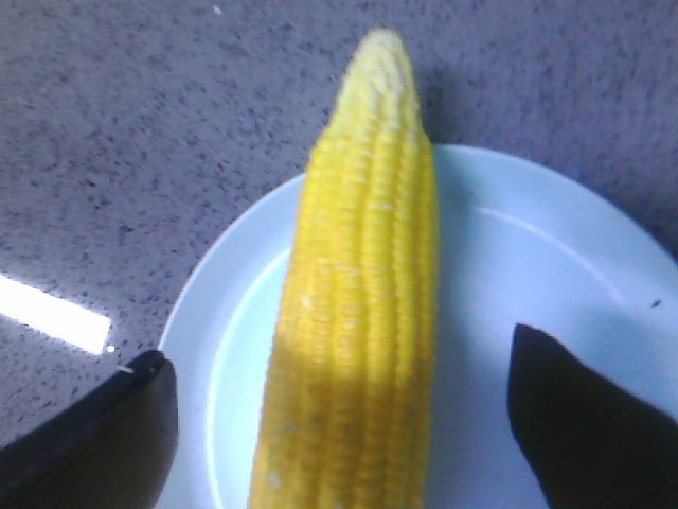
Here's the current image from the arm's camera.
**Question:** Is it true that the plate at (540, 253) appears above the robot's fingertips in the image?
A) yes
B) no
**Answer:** A

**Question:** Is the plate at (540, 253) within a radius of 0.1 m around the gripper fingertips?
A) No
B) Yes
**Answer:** B

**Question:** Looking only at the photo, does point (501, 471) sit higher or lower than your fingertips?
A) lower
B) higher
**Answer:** A

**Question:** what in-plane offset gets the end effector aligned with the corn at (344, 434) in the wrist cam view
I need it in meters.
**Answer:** 0.001 m left; 0.018 m down

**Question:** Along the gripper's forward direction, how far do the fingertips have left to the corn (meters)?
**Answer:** 0.005 m

